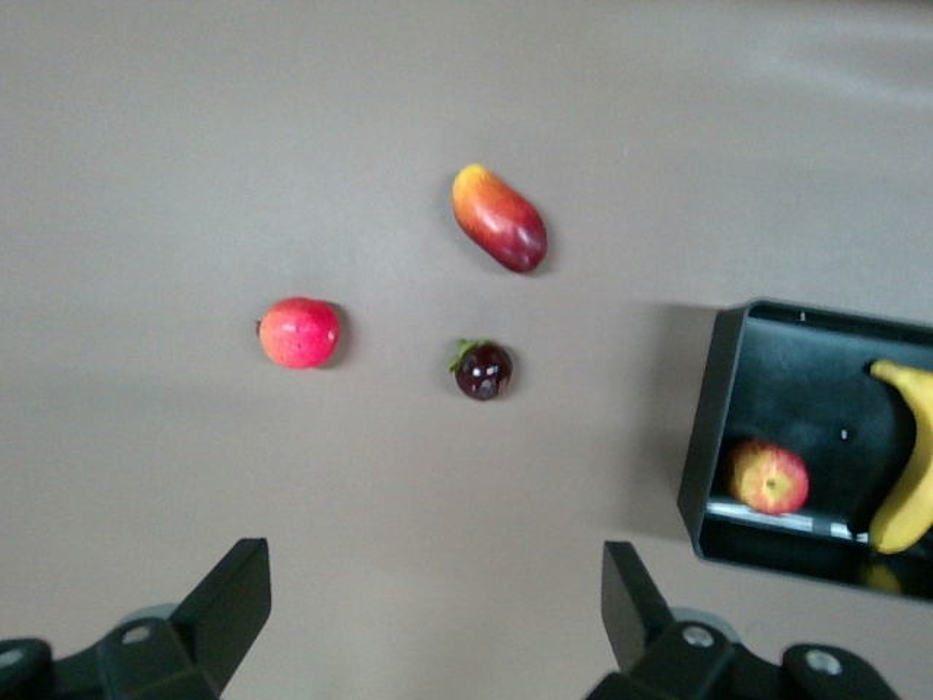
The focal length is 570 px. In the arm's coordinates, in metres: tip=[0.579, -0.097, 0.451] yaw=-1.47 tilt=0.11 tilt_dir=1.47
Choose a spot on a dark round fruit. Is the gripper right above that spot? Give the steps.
Dark round fruit: pixel (481, 368)
Spot straight below the gripper: (505, 389)
Error right in the image ≈ -0.022 m
Error up in the image ≈ 0.023 m
Image right, in the arm's axes = (cos(yaw), sin(yaw)) = (cos(-1.47), sin(-1.47)) = (0.101, -0.995)
Image up, in the arm's axes = (-sin(yaw), cos(yaw)) = (0.995, 0.101)
Move = error right × image right + error up × image up = -0.022 × (0.101, -0.995) + 0.023 × (0.995, 0.101) = (0.021, 0.024) m
Goal = tip + move = (0.579, -0.097) + (0.021, 0.024) = (0.600, -0.073) m
Distance to move = √(0.021² + 0.024²) = 0.032 m
Lined up (within 0.02 m)? 0.032 ≥ 0.02, so no
